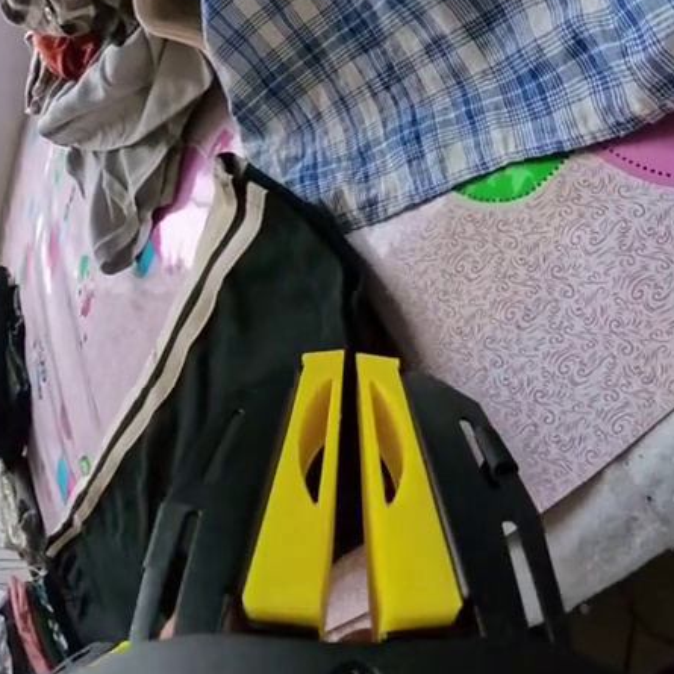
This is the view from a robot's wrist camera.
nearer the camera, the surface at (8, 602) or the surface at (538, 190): The surface at (538, 190).
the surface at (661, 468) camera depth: 6.6 inches.
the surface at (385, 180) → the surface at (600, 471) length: 8.7 inches.
